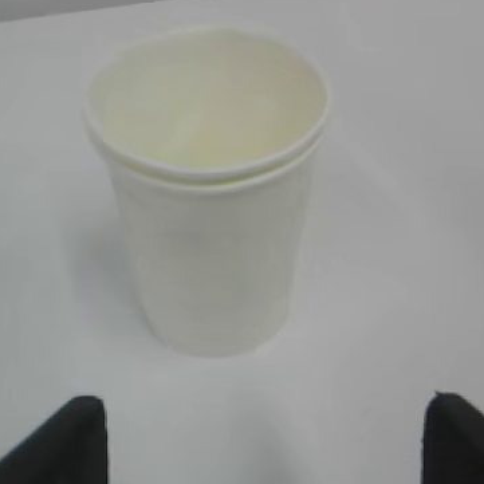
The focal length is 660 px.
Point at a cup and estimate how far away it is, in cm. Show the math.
Position in the image: (204, 117)
Endpoints: (160, 338), (222, 29)
Size in the image = √((222 - 160)² + (338 - 29)²) = 315 px
True size ≈ 10.4 cm
Depth = focal length × true size / size in the image = 660 × 10.4 / 315 = 21.8 cm
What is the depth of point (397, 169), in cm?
30.7
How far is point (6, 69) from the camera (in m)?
0.37
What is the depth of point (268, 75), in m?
0.21
